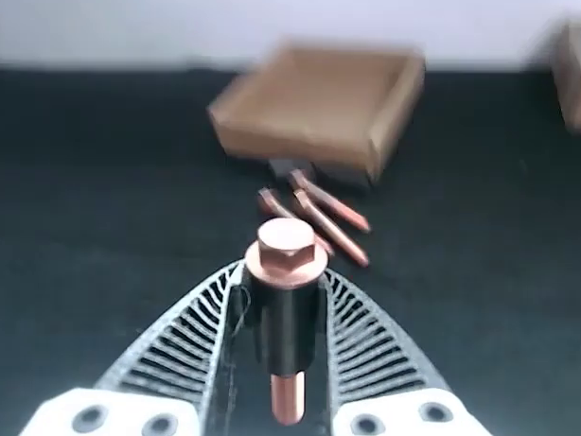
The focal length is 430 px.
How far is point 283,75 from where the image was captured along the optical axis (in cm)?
50.1

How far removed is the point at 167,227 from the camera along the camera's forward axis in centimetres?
38.6

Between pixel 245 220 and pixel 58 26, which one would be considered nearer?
pixel 245 220

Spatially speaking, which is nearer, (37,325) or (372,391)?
(372,391)

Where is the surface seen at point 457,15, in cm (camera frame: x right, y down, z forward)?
(17.1, -20.7, 43.7)

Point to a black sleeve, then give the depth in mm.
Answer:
[285,321], 121 mm

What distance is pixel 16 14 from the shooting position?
55.8 centimetres

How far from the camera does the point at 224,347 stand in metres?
0.099

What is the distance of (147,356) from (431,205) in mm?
310

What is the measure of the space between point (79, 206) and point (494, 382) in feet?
1.249

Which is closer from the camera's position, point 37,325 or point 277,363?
point 277,363

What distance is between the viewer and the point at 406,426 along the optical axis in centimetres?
7.5

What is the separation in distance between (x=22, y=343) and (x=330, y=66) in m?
0.389

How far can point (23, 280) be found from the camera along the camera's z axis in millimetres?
362

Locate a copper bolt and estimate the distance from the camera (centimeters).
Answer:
(285, 248), 11.4 centimeters

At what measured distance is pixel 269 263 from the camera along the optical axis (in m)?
0.117

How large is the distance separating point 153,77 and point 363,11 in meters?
0.303

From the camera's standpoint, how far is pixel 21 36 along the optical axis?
1.902 feet

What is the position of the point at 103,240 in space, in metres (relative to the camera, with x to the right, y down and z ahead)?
(-0.166, 0.020, 0.384)
